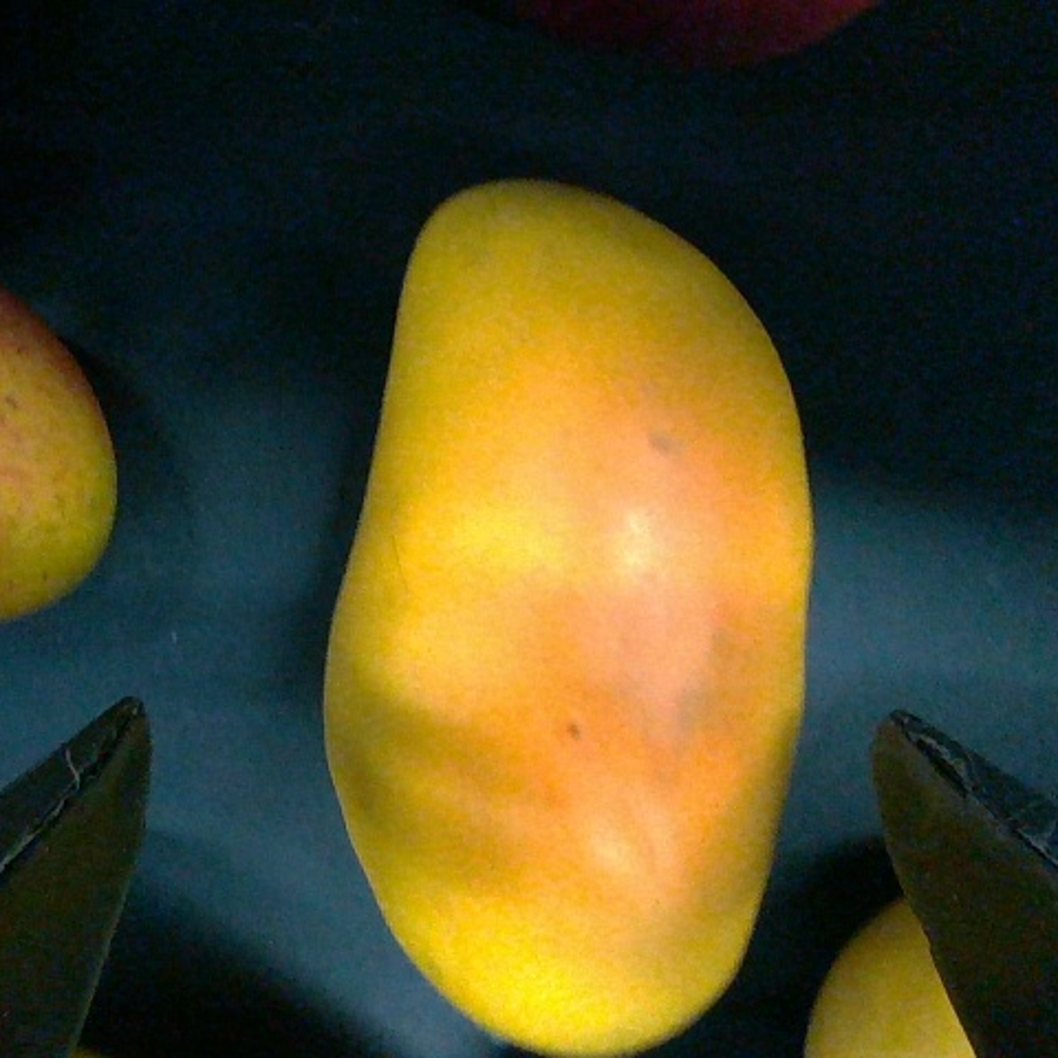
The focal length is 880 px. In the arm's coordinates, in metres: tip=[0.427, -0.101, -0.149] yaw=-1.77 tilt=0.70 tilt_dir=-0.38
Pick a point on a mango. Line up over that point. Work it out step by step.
Mango: pixel (569, 554)
Going straight down, the gripper lands at: (505, 736)
Gap right in the image: about 0.005 m
Gap up in the image: about 0.020 m
Image right, in the arm's axes = (cos(yaw), sin(yaw)) = (cos(-1.77), sin(-1.77)) = (-0.198, -0.980)
Image up, in the arm's axes = (-sin(yaw), cos(yaw)) = (0.980, -0.198)
Move = gap right * image right + gap up * image up = 0.005 * (-0.198, -0.980) + 0.020 * (0.980, -0.198) = (0.019, -0.009) m
Target = tip + move = (0.427, -0.101) + (0.019, -0.009) = (0.446, -0.110) m
Distance to move = sqrt(0.019^2 + (-0.009)^2) = 0.021 m
Already lined up (within 0.02 m)? 0.021 >= 0.02, so no
